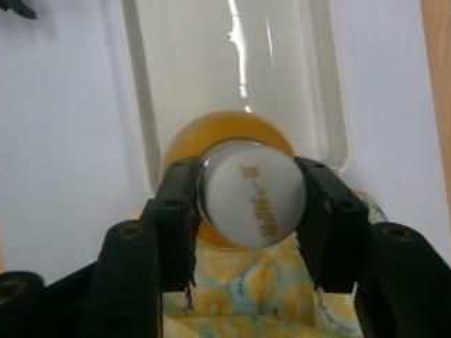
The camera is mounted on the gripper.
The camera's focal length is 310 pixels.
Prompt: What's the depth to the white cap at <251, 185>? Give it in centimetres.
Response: Roughly 8.9 centimetres.

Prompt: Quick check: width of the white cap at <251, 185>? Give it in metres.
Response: Roughly 0.031 metres.

